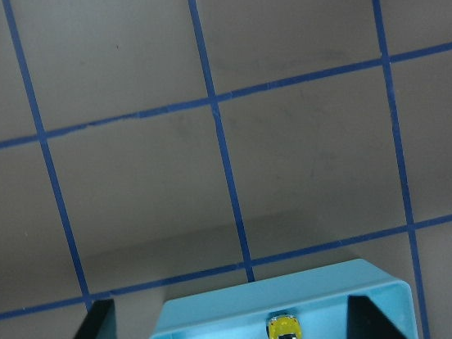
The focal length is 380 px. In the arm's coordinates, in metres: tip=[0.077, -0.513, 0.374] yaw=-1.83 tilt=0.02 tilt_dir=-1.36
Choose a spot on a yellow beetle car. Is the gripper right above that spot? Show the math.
Yellow beetle car: at (283, 328)
Where the gripper would land: (205, 187)
Gap right in the picture ~ 0.100 m
Gap up in the picture ~ -0.186 m
Picture right, in the arm's axes = (cos(yaw), sin(yaw)) = (cos(-1.83), sin(-1.83)) = (-0.256, -0.967)
Picture up, in the arm's axes = (-sin(yaw), cos(yaw)) = (0.967, -0.256)
Move = gap right * picture right + gap up * picture up = 0.100 * (-0.256, -0.967) + (-0.186) * (0.967, -0.256) = (-0.205, -0.049) m
Goal = tip + move = (0.077, -0.513) + (-0.205, -0.049) = (-0.128, -0.562) m
Distance to move = sqrt((-0.205)**2 + (-0.049)**2) = 0.211 m
Lined up (within 0.02 m)? 0.211 >= 0.02, so no
